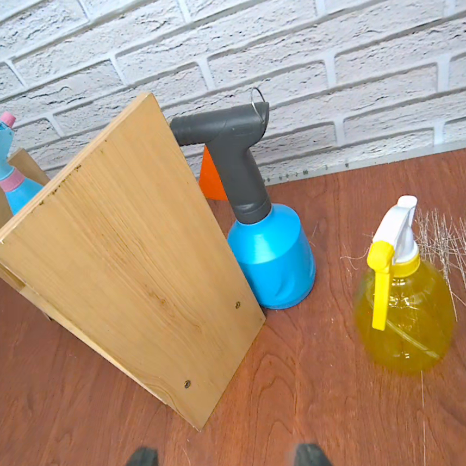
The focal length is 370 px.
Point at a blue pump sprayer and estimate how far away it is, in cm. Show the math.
Location: (267, 241)
Endpoints: (217, 110), (276, 309)
Apparent size = √((276 − 217)² + (309 − 110)²) = 208 px
True size ≈ 23.5 cm
Distance from the camera = focal length × true size ÷ apparent size = 370 × 23.5 ÷ 208 = 41.8 cm
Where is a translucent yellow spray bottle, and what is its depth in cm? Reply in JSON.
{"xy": [402, 311], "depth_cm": 32.2}
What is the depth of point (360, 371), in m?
0.398
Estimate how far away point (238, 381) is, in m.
0.441
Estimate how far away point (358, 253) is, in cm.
49.2
